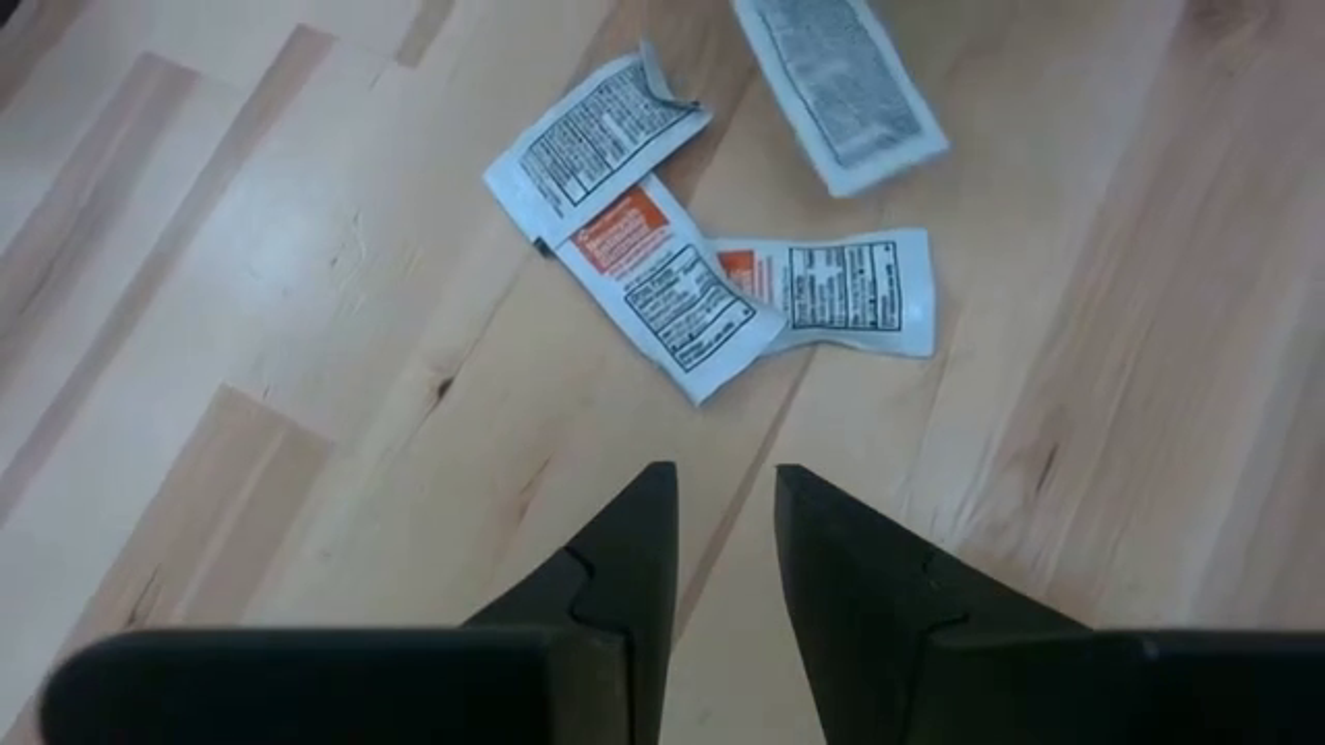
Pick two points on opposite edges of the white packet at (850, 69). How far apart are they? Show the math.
Actual span ≈ 3.1 cm
Opposite edges: (783, 107), (891, 46)
Apparent span = √((891 - 783)² + (107 - 46)²) = 124 px
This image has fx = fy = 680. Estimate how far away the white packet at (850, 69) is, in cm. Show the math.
Distance = focal length × actual span / apparent span = 680 × 3.1 / 124 = 17.0 cm
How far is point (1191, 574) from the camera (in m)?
0.132
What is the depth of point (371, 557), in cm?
15.5
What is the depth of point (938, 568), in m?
0.070
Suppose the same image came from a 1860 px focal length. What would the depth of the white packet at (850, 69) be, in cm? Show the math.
Distance = focal length × actual span / apparent span = 1860 × 3.1 / 124 = 46.5 cm
